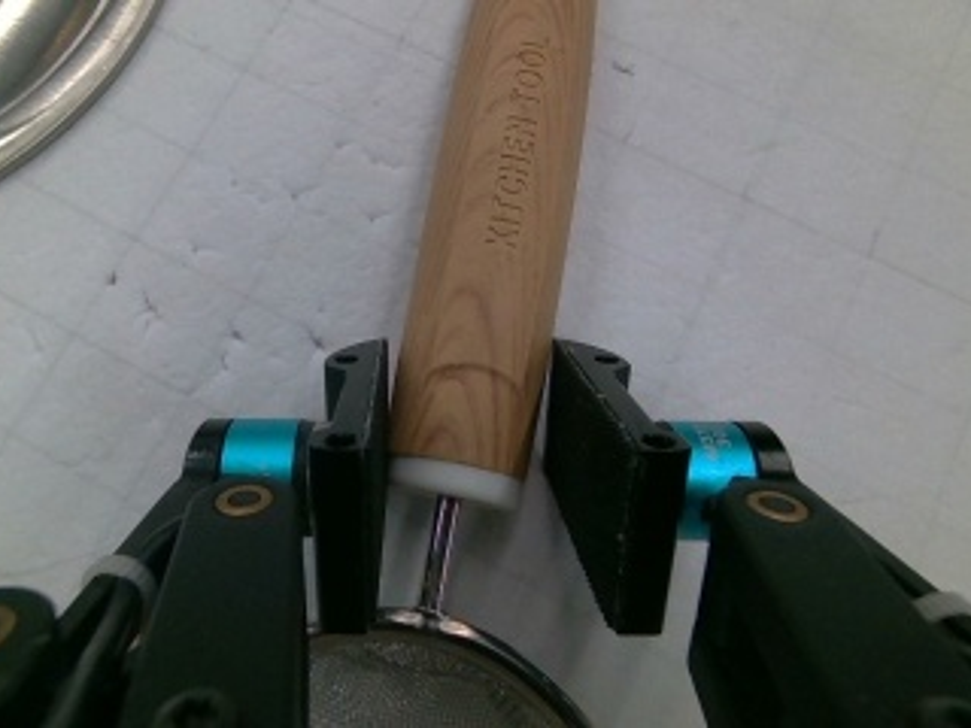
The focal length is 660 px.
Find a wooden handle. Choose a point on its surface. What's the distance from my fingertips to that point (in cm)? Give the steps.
Where the fingertips would meet: pixel (463, 407), depth ≈ 11.4 cm
Wooden handle: pixel (493, 247), depth ≈ 8.8 cm
Ahead = object depth - fingertip depth = 8.8 - 11.4 = -2.6 cm
Right of the fingertips ≈ 0.2 cm
Down from the fingertips ≈ -2.3 cm
Straight-line distance = √(ahead² + right² + down²) = √((-2.6)² + 0.2² + (-2.3)²) = 3.5 cm
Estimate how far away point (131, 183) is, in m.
0.121
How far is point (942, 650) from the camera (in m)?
0.047
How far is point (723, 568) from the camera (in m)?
0.065
